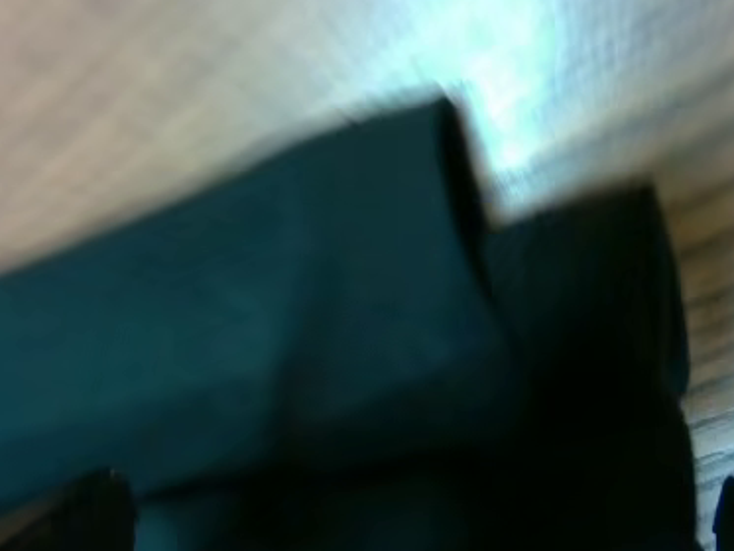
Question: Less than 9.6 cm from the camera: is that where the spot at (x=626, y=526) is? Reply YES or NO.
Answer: NO

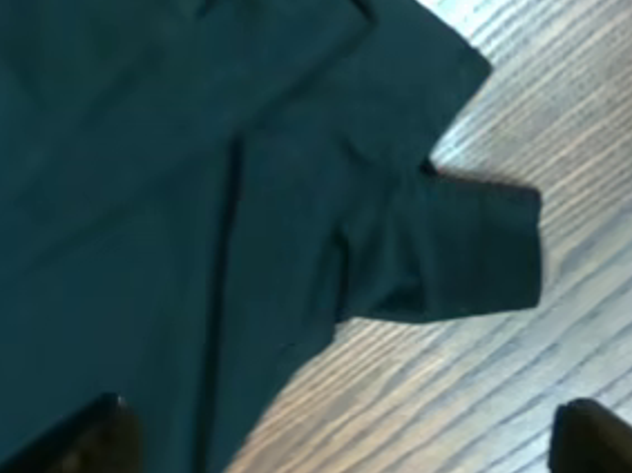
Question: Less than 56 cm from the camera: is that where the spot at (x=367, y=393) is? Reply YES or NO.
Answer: YES

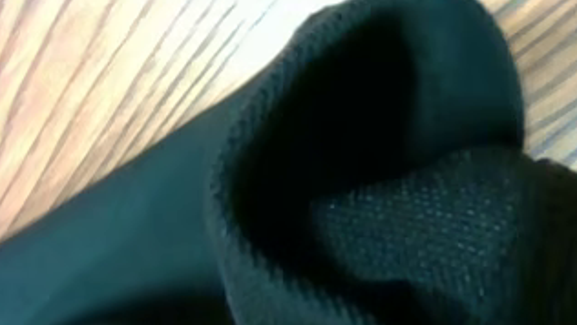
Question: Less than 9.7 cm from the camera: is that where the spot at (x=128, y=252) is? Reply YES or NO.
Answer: NO

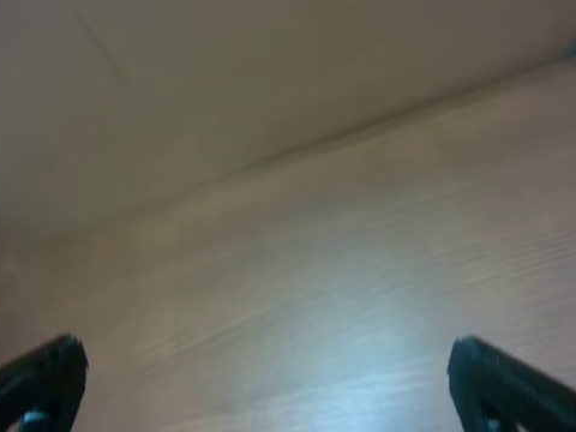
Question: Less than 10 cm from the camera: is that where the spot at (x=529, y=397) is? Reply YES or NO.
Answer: YES

